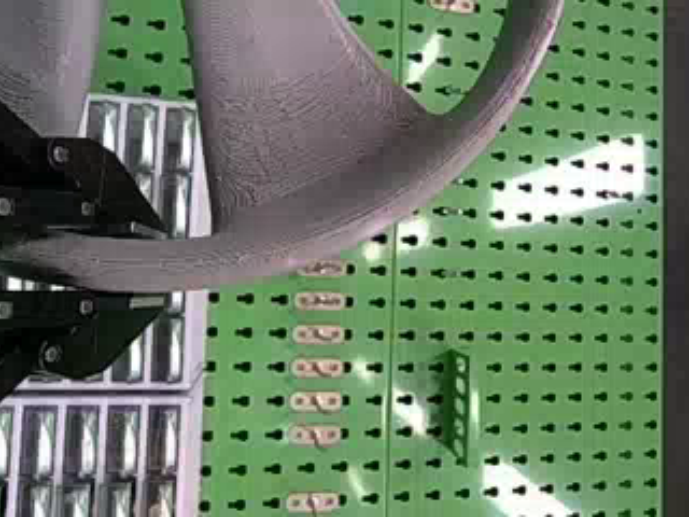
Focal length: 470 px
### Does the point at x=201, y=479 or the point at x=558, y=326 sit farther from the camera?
the point at x=558, y=326

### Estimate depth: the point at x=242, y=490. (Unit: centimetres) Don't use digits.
sixty-six centimetres

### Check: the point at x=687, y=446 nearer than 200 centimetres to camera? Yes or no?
yes

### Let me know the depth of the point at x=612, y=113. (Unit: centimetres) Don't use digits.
eighty centimetres

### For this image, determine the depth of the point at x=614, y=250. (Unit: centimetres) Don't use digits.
seventy-nine centimetres

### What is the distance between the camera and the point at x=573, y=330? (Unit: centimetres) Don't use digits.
seventy-six centimetres

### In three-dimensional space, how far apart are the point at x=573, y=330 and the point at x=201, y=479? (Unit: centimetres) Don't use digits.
sixty-two centimetres

